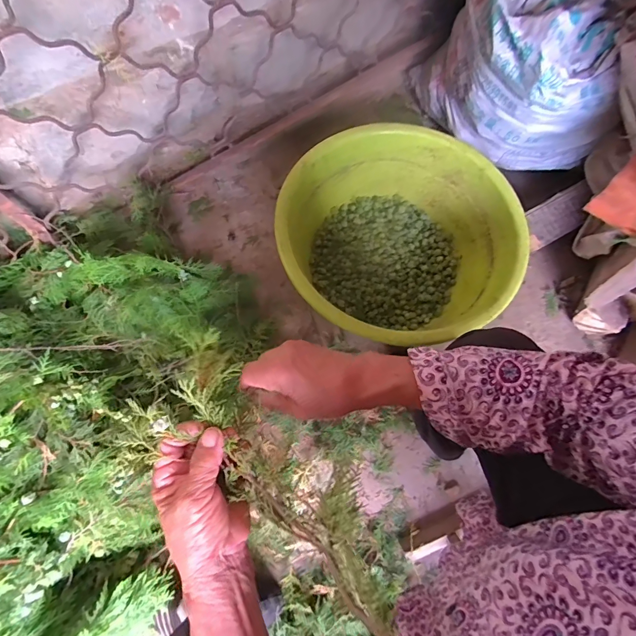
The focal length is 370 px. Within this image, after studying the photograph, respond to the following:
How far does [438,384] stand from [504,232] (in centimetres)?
51.6

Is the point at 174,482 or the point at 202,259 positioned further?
the point at 202,259

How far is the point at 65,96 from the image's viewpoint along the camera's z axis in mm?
660

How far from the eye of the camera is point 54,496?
562 millimetres

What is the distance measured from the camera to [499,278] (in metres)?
0.66

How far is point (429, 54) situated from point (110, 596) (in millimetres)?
1237

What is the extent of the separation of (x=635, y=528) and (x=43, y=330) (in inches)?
32.05

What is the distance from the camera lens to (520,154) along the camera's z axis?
80.0 cm

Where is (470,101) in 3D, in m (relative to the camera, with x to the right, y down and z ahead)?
(0.313, -0.445, 0.752)

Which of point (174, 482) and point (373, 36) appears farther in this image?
point (373, 36)

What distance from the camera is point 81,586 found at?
24.00 inches

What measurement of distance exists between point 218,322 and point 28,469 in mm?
388

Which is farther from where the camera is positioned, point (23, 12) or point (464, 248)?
point (464, 248)

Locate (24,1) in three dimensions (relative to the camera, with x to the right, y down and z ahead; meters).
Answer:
(-0.443, -0.478, 0.552)

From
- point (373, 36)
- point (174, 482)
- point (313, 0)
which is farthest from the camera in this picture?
point (373, 36)

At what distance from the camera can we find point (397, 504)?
0.70 meters

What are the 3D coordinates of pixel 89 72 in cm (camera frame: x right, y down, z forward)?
(-41.4, -44.4, 66.2)

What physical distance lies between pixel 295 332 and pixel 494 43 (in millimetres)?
634

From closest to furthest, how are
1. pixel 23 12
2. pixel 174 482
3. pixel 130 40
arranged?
pixel 174 482 < pixel 23 12 < pixel 130 40

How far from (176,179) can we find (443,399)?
2.570ft

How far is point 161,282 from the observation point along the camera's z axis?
0.69m

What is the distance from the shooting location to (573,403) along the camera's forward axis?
0.28 m

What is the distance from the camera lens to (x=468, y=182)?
2.435 feet
